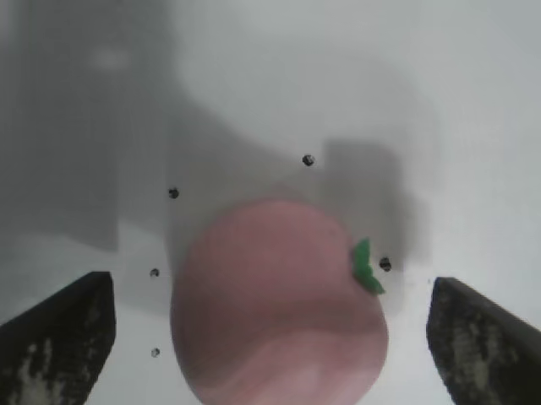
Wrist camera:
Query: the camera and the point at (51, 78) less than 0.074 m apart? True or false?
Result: false
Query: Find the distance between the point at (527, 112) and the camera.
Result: about 0.143 m
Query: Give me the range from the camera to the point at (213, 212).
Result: about 0.147 m
